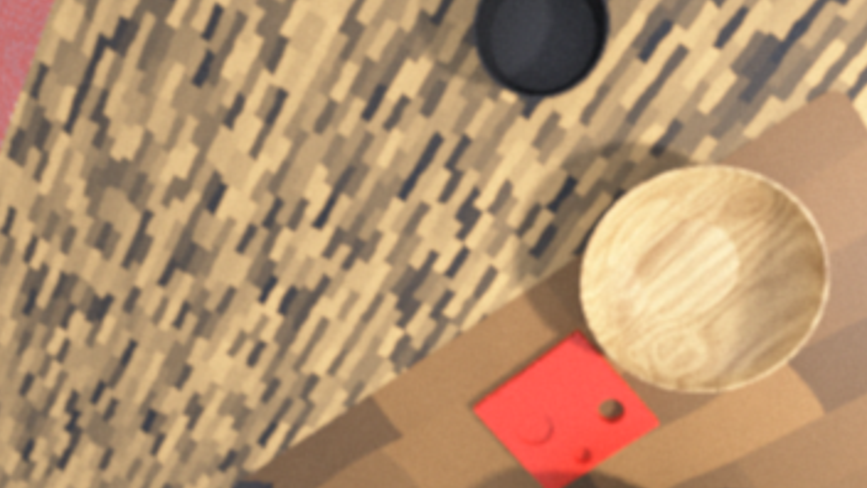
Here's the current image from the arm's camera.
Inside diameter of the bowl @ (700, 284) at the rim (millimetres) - 148 mm
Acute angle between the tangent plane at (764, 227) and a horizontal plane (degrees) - 38 deg
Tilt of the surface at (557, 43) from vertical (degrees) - 90 deg
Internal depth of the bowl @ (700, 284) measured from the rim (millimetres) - 41 mm
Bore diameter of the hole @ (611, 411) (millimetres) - 22 mm
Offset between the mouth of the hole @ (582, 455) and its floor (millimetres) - 7 mm
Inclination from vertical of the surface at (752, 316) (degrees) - 53 deg
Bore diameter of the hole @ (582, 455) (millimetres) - 16 mm
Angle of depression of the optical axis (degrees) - 71 deg
